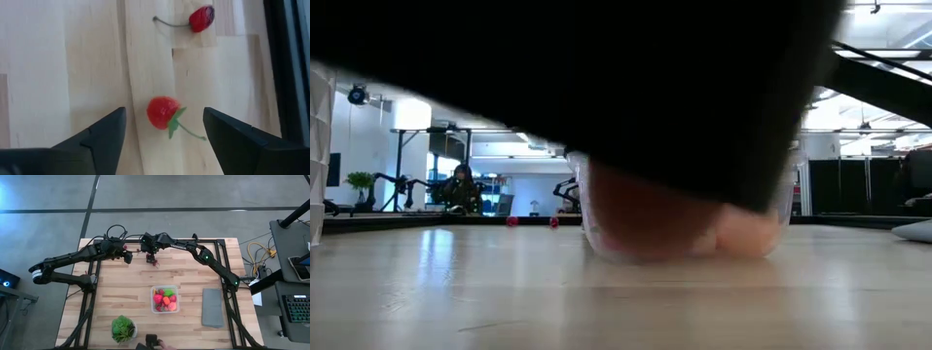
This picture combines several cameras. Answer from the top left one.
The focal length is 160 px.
Relative to the end effector, the stemmed cherry at (201,18) falls on the right.
Measured along the approach axis, the fingertips are short of the red strawberry at (162,113) by 0.6 cm.
Ignoring sideways offset, the stemmed cherry at (201,18) is ahead of the fingertips along the tool axis by 4.3 cm.
Measured left/right from the fingertips, the red strawberry at (162,113) sits 0.5 cm left.
